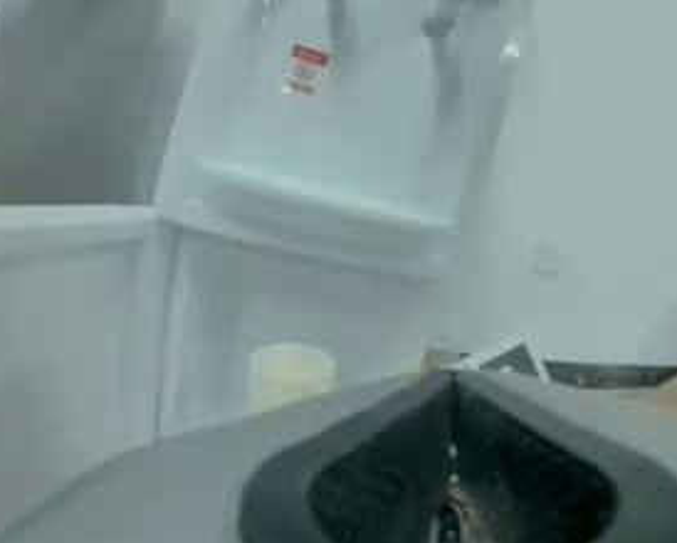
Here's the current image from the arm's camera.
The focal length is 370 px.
What's the distance from my viewpoint to the white dispenser near x=344, y=132 (millimeters)?
Answer:
Roughly 329mm.
Give me the range from the camera to the cup near x=295, y=373. In millimeters, please.
Answer:
Roughly 353mm.
What is the direct line distance between the white dispenser near x=344, y=132 and the spot at pixel x=171, y=420 (millimeters)?
Answer:
Roughly 361mm.
How much distance separates the camera from the spot at pixel x=102, y=70 (millimeters)?
Answer:
Roughly 681mm.
Pick the farther one: the spot at pixel x=497, y=220 or the spot at pixel x=171, y=420.
Answer:
The spot at pixel x=497, y=220.
Measured from the camera, is the spot at pixel x=660, y=107 farther than the spot at pixel x=147, y=346? Reply YES or NO.
Answer:
YES.
At what distance from the camera does the spot at pixel x=394, y=280 appear (millimeters)?
Answer:
Roughly 395mm.
